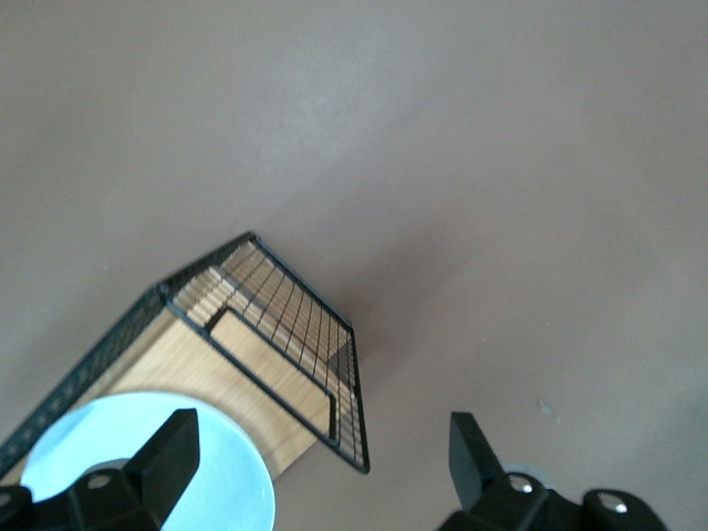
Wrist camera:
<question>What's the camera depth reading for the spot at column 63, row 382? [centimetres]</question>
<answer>approx. 25.8 cm</answer>
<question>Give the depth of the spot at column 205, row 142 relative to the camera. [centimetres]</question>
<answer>approx. 43.2 cm</answer>
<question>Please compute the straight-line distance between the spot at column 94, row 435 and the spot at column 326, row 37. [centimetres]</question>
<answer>approx. 40.0 cm</answer>
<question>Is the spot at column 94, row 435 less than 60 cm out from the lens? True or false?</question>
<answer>true</answer>
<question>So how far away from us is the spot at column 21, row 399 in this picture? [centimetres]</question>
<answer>approx. 47.7 cm</answer>
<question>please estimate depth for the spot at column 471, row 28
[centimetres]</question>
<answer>approx. 42.3 cm</answer>
